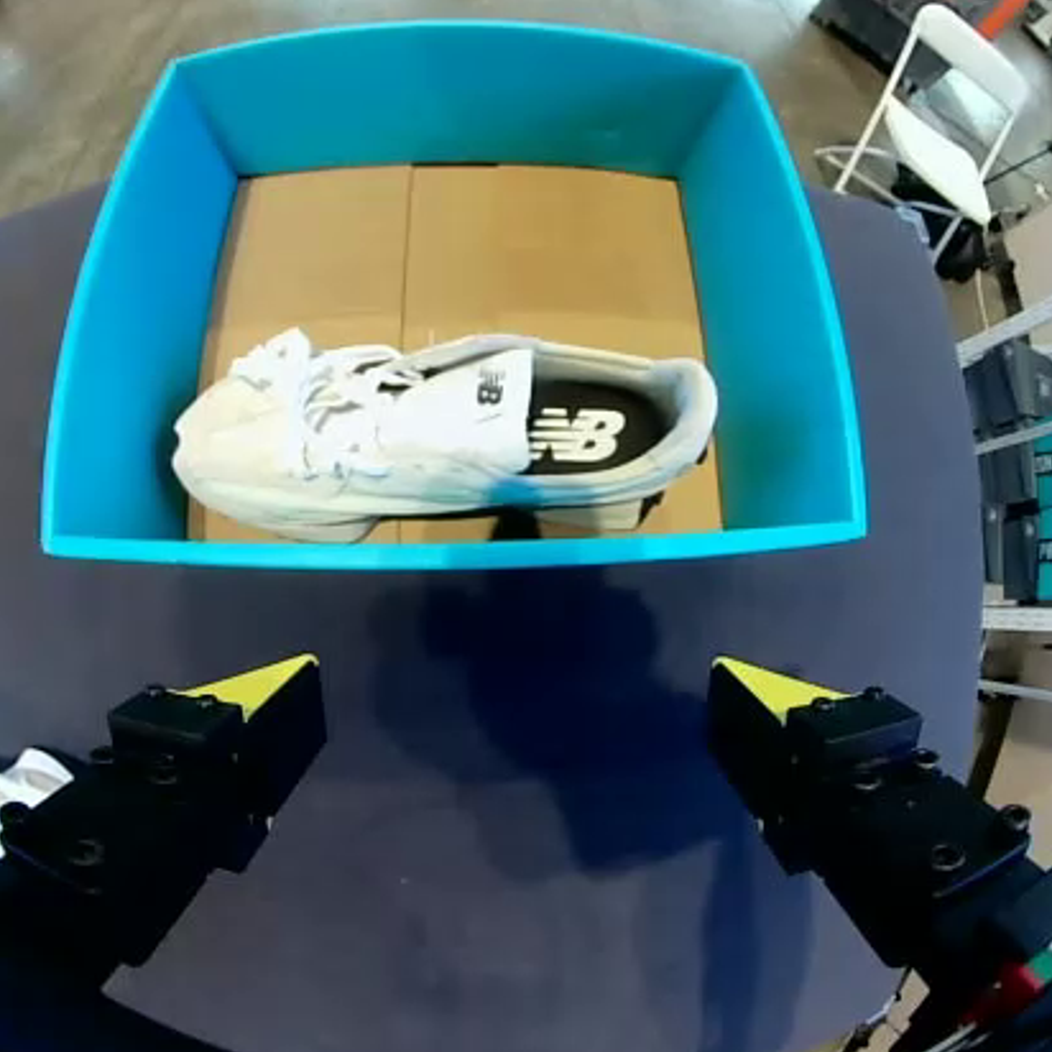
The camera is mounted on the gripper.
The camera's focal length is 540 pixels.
the shoe near <315, 445> aperture needed	0.076 m.
range the box near <394, 93> to the insole near <588, 430>	0.254 m.
